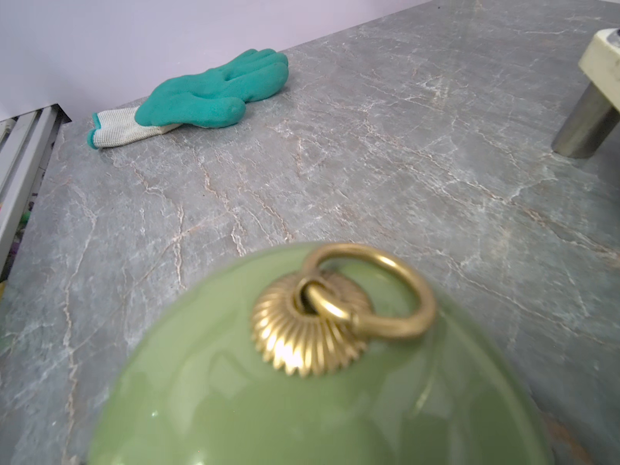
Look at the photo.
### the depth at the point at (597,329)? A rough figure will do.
0.12 m

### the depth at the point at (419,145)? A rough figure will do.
0.21 m

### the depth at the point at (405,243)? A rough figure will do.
0.16 m

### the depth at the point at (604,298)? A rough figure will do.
0.13 m

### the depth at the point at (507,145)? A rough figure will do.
0.20 m

